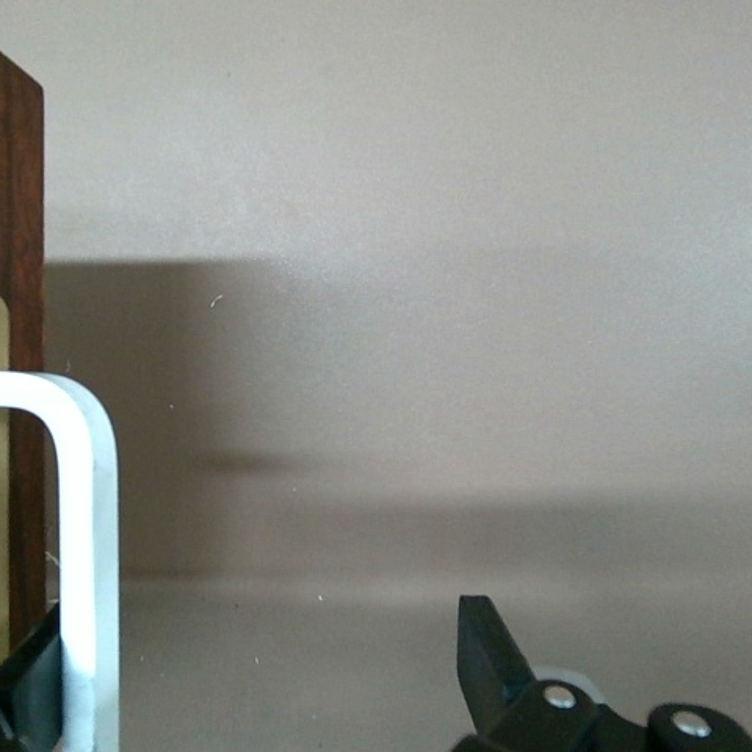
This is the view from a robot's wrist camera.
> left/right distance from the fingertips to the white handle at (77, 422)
Approximately 3.9 centimetres left.
